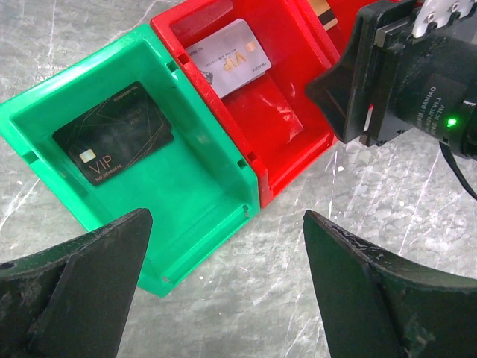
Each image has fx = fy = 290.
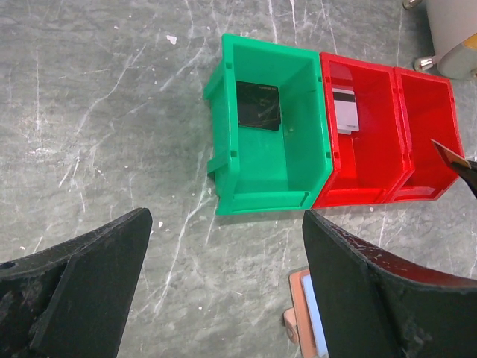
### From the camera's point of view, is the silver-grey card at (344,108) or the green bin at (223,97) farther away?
silver-grey card

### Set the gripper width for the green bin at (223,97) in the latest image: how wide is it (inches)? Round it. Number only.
5

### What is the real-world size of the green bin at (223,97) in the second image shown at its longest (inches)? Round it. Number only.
7

